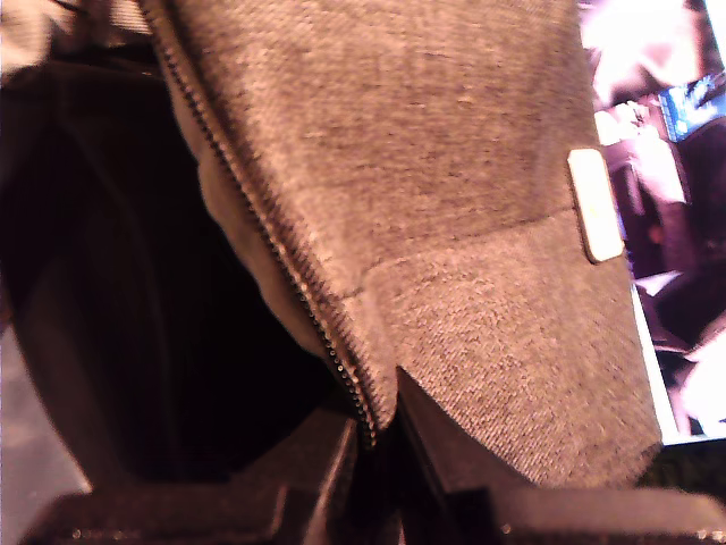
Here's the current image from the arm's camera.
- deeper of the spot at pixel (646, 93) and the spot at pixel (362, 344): the spot at pixel (646, 93)
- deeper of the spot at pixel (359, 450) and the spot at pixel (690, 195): the spot at pixel (690, 195)
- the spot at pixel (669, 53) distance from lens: 0.50 m
